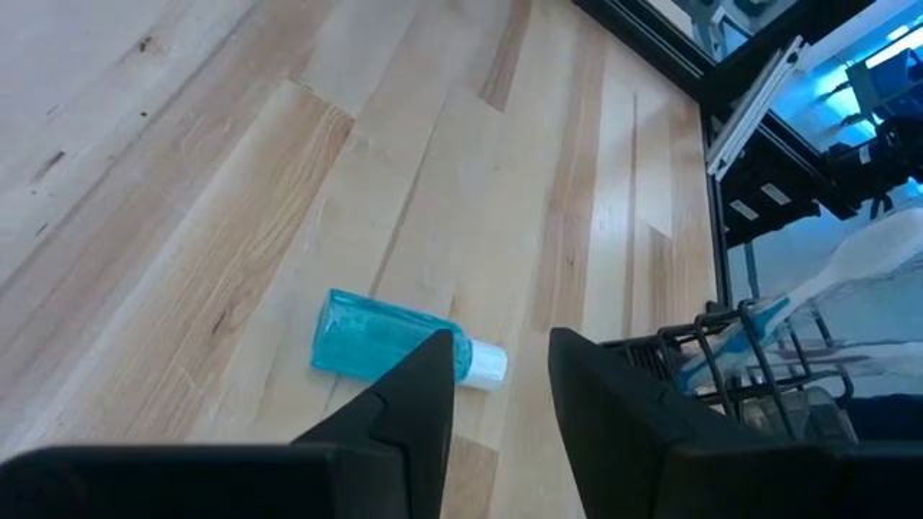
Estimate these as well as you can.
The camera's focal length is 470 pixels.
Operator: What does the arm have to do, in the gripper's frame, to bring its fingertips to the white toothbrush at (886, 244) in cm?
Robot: right 12.5 centimetres; up 1.1 centimetres; forward 4.6 centimetres
